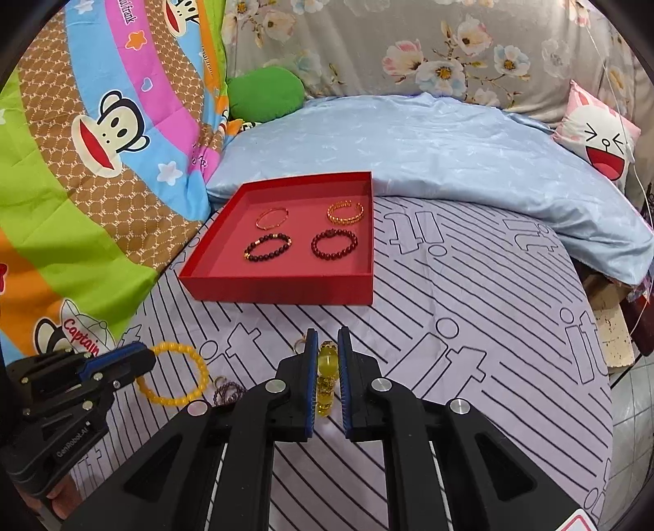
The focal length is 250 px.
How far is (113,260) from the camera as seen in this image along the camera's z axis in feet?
1.06

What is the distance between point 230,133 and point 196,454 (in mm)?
906

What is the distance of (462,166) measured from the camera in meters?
0.41

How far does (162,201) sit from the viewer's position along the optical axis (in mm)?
423

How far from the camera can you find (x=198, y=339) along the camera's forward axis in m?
0.27

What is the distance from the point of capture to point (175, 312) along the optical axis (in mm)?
307

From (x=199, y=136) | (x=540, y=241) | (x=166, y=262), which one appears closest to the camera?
(x=540, y=241)

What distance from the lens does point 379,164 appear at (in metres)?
0.44

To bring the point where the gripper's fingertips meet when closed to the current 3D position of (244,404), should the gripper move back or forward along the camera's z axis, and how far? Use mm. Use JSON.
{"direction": "back", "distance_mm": 61}

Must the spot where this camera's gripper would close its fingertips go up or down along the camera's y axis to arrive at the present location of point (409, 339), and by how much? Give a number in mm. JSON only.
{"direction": "down", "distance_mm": 28}

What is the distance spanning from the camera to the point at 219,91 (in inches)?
27.91

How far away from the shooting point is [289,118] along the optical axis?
82.2cm

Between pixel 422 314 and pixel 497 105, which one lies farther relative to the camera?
pixel 497 105

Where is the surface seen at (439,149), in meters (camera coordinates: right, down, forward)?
(0.247, -0.277, 0.475)

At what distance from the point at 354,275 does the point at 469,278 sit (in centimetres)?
15.2

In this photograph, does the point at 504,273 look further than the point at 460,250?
No

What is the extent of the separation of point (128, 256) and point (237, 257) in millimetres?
222

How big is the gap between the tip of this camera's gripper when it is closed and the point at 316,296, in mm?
144

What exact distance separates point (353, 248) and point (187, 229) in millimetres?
323

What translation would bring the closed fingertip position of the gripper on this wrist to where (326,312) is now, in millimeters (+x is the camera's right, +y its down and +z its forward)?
(-3, 5, 147)

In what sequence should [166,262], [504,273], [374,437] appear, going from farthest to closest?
[166,262], [504,273], [374,437]

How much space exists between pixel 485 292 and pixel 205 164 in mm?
640

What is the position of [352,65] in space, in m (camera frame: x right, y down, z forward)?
(0.102, -0.888, 0.800)

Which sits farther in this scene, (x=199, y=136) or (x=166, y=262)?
(x=199, y=136)

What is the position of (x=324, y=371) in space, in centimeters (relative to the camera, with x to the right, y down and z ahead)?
(-0.2, 4.7, 11.8)

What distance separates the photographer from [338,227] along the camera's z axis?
1.242 feet

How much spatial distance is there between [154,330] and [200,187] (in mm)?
335
